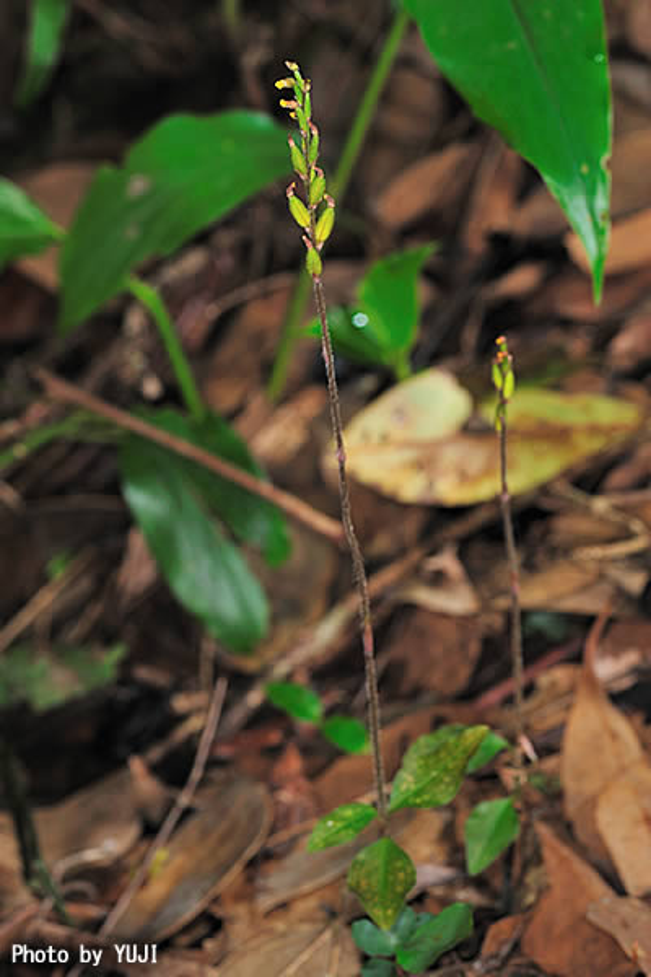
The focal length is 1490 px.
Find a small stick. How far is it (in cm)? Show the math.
Position in the image: (194, 453)
Opposite edges: (34, 372), (340, 531)
Size in the image = √((340 - 34)² + (531 - 372)²) = 345 px
Real size ≈ 9.3 cm
Distance from the camera = focal length · real size / size in the image = 1490 · 9.3 / 345 = 40.2 cm
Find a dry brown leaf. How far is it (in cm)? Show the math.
Position in the image: (593, 756)
Opposite edges: (586, 653), (593, 854)
Size in the image = √((593 - 586)² + (854 - 653)²) = 201 px
Real size ≈ 4.2 cm
Distance from the camera = focal length · real size / size in the image = 1490 · 4.2 / 201 = 31.1 cm
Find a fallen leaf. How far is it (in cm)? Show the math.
Position in the image: (469, 461)
Opposite edges: (349, 451), (638, 425)
Size in the image = √((638 - 349)² + (451 - 425)²) = 290 px
Real size ≈ 7.5 cm
Distance from the camera = focal length · real size / size in the image = 1490 · 7.5 / 290 = 38.5 cm
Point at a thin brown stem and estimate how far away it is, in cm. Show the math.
Position in the image: (352, 551)
Opposite edges: (313, 219), (386, 819)
Size in the image = √((386 - 313)² + (819 - 219)²) = 604 px
Real size ≈ 11.0 cm
Distance from the camera = focal length · real size / size in the image = 1490 · 11.0 / 604 = 27.1 cm
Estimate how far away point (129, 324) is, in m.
0.481
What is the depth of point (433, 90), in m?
0.492
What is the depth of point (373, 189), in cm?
49.1
